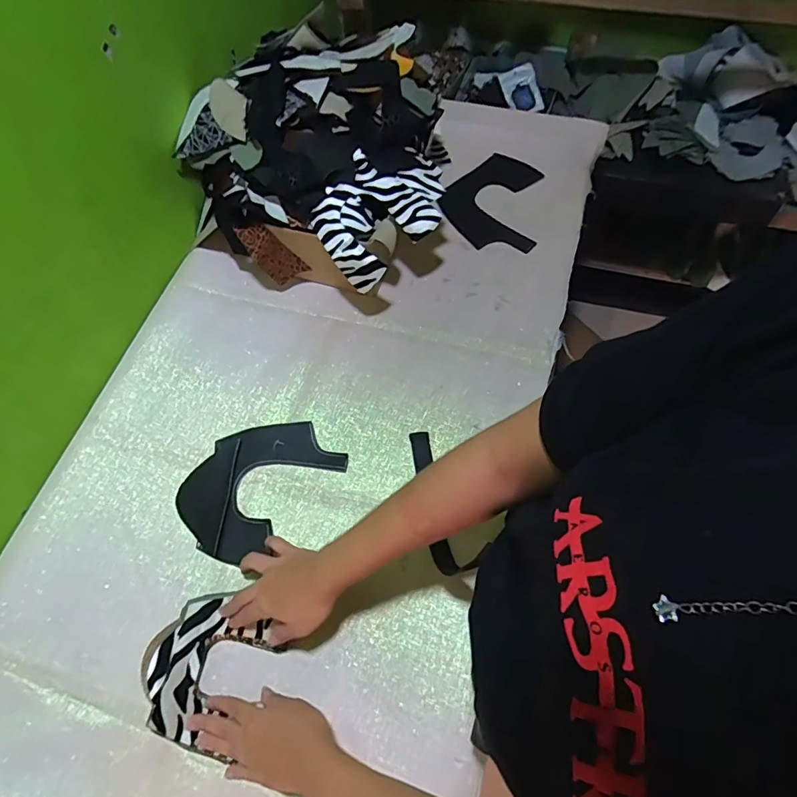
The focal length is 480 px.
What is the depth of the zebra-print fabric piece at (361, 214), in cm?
63.9
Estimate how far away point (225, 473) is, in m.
0.61
